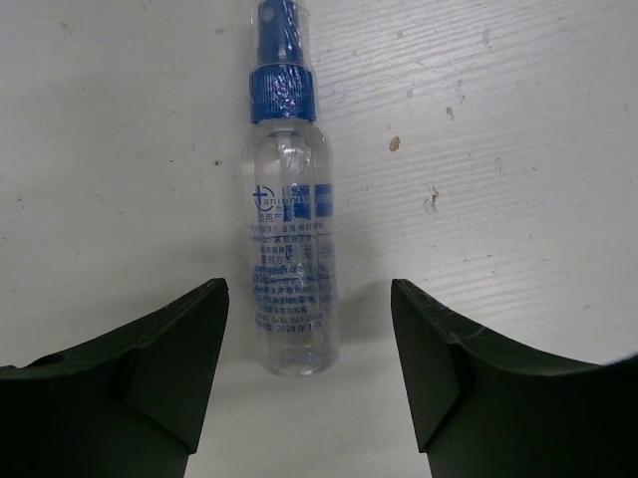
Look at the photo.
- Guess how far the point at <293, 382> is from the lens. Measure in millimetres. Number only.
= 174
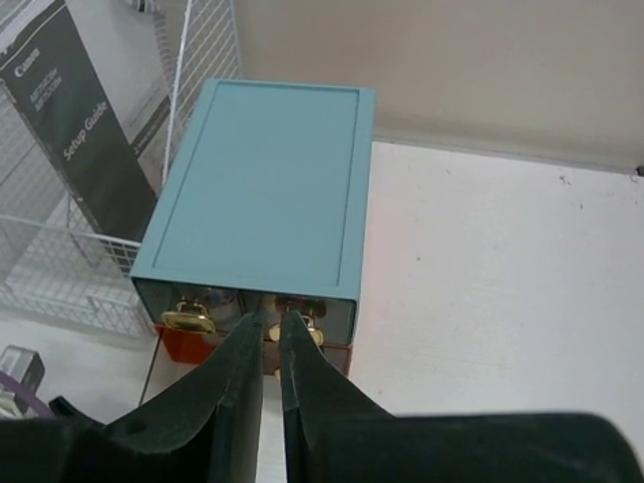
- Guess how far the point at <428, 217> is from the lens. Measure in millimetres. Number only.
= 601
